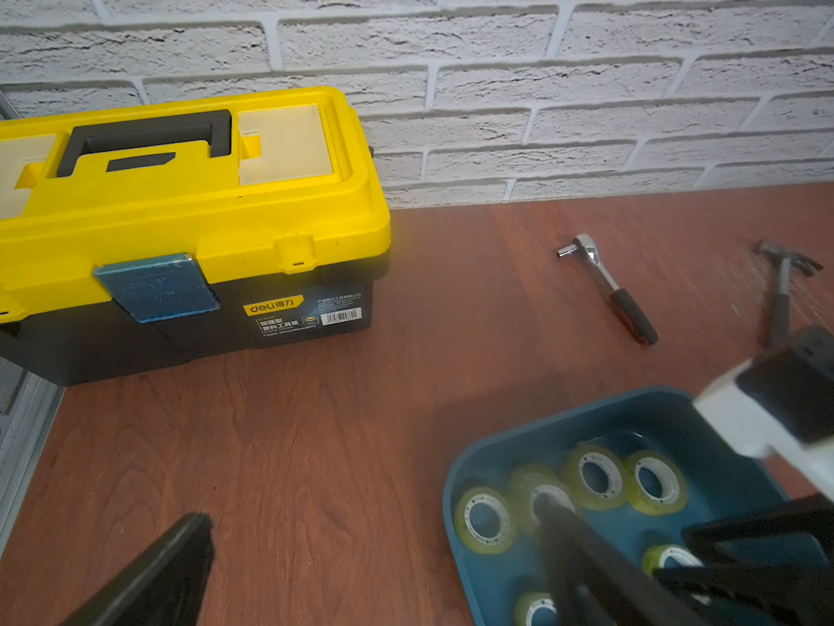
whats the distance gripper tips -> the yellow-lidded black toolbox at pixel x=103, y=244
Roughly is fine.
26cm
